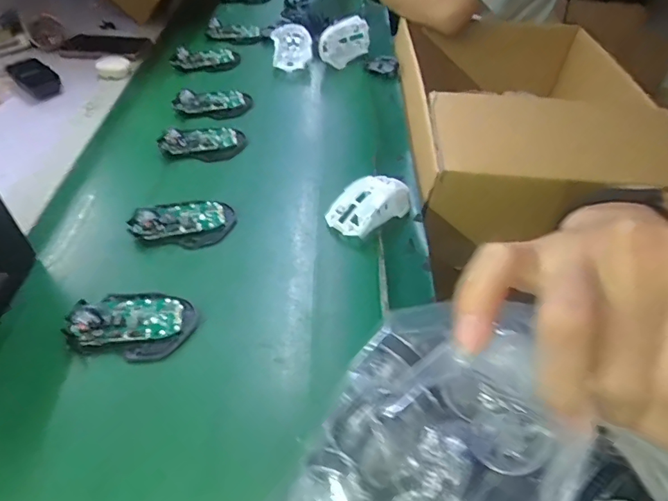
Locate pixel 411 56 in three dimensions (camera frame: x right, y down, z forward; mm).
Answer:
(140, -350, 837)

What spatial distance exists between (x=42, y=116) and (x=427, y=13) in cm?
79.3

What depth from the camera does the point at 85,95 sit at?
779 mm

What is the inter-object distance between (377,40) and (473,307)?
1.070 metres

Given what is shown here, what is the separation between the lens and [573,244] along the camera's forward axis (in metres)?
0.156

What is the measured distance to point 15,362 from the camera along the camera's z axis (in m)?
0.426

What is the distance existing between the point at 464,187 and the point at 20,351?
1.607 feet

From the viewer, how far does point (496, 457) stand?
15.9 cm

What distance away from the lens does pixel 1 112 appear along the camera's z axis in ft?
2.400

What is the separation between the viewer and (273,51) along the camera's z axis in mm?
873

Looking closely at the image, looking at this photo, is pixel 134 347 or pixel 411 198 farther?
pixel 411 198

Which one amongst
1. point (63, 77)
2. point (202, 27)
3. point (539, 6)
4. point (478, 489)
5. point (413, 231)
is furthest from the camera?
point (539, 6)

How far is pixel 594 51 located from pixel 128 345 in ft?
3.758

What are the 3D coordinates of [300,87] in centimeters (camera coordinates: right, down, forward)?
(-6.0, -29.5, 83.8)

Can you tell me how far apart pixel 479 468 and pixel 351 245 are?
388 millimetres

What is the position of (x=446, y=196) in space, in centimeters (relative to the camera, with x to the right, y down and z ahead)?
(13.9, -6.7, 57.3)

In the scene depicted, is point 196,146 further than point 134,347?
Yes

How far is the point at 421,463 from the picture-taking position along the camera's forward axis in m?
0.163

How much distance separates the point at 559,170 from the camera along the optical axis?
1097mm

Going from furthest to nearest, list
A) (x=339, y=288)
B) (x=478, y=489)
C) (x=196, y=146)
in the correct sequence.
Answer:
(x=196, y=146)
(x=339, y=288)
(x=478, y=489)

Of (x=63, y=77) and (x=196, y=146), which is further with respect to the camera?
(x=63, y=77)

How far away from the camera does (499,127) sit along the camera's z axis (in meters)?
0.978

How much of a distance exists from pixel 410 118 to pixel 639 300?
0.641 metres
